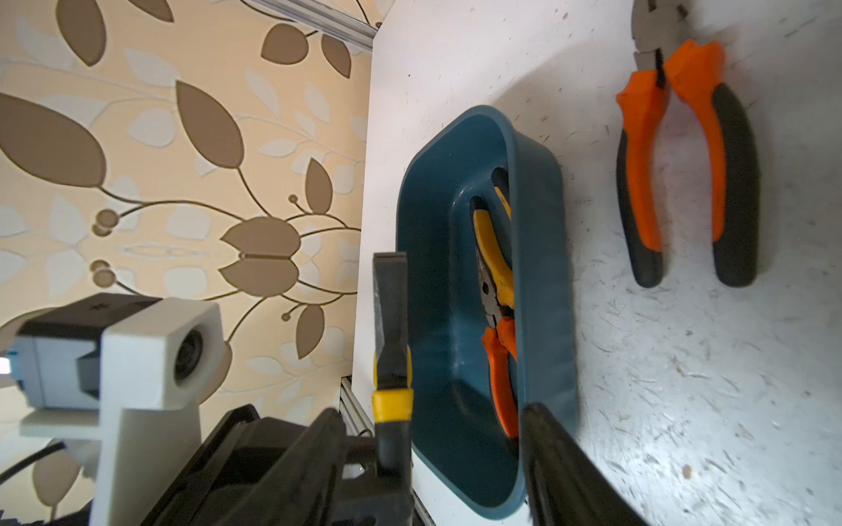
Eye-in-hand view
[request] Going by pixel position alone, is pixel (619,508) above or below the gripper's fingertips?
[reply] below
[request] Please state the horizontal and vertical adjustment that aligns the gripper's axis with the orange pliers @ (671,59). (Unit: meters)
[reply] 0.11 meters to the right / 0.10 meters up
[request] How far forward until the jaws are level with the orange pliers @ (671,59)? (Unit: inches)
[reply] around 4 inches
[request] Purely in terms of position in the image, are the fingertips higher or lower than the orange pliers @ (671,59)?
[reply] lower
